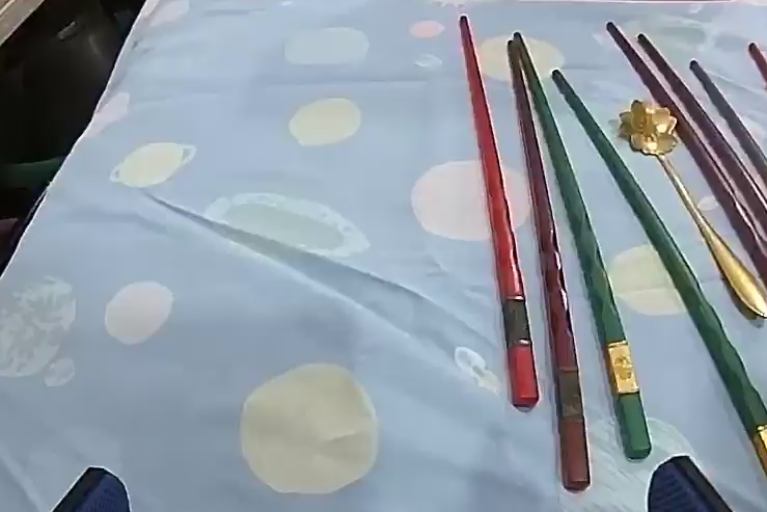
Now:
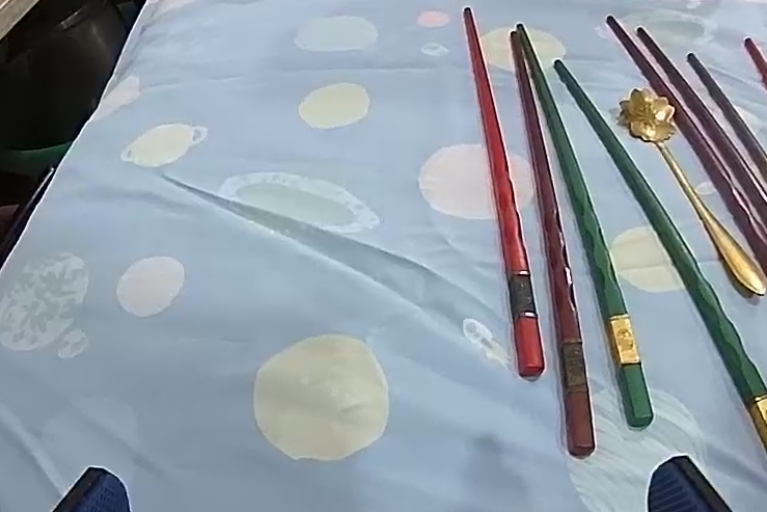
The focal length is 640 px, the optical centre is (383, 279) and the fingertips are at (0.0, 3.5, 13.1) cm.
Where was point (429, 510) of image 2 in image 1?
out of view
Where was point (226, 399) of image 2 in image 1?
[212, 430]
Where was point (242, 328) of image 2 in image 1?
[228, 357]
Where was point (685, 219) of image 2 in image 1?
[687, 237]
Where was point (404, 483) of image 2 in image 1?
out of view
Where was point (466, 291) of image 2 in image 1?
[458, 317]
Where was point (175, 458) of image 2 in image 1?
[160, 490]
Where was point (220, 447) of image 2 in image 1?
[205, 479]
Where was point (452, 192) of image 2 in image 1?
[444, 212]
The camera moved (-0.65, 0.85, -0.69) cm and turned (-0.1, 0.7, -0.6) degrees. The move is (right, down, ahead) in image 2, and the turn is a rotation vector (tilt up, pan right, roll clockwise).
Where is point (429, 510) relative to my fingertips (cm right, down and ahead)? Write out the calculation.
Same point in image 1: out of view, so can't triangulate
Estimated depth ~ 18.1 cm
Right of the camera ~ 1.4 cm
Down from the camera ~ 6.9 cm
Offset = (right, down, depth) - fingertips = (1.4, 6.9, 18.1) - (0.0, 3.5, 13.1) = (1.4, 3.4, 5.0) cm
Is that point where the fingertips would close? no
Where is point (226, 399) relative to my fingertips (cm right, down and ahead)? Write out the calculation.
Same point in image 1: (212, 430)
Lens distortion: too large to triangulate
Estimated depth ~ 21.1 cm
Right of the camera ~ -5.3 cm
Down from the camera ~ 4.1 cm
Offset = (right, down, depth) - fingertips = (-5.3, 4.1, 21.1) - (0.0, 3.5, 13.1) = (-5.3, 0.6, 8.0) cm
Is that point where the fingertips would close? no
